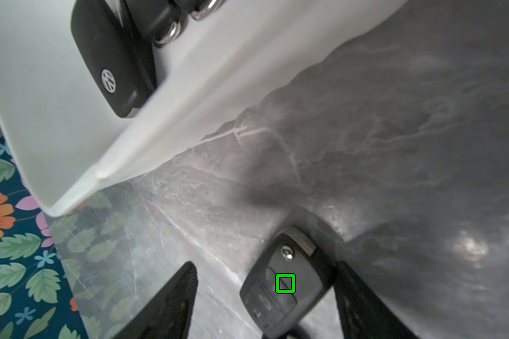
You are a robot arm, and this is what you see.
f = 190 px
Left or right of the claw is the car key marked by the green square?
right
